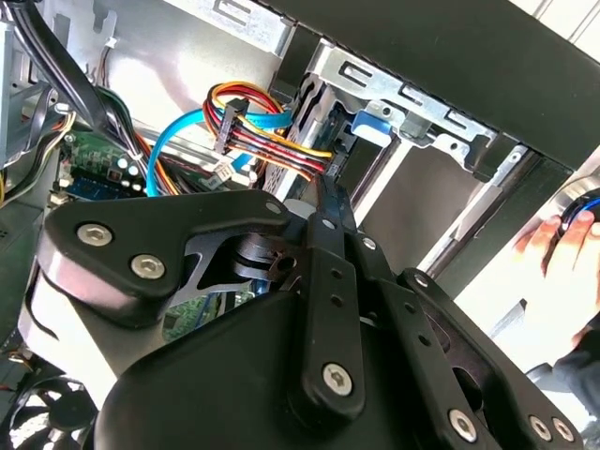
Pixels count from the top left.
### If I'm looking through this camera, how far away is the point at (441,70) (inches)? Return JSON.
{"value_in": 5.1}

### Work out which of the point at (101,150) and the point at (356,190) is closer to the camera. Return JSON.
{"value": "point at (356,190)"}

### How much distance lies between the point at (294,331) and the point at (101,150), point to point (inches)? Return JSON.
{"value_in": 11.2}

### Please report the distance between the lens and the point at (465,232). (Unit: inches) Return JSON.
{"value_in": 6.9}

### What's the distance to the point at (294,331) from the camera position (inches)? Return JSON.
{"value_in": 3.1}

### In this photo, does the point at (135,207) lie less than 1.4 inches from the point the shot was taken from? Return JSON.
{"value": false}

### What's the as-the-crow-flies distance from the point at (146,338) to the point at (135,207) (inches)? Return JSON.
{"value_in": 1.2}

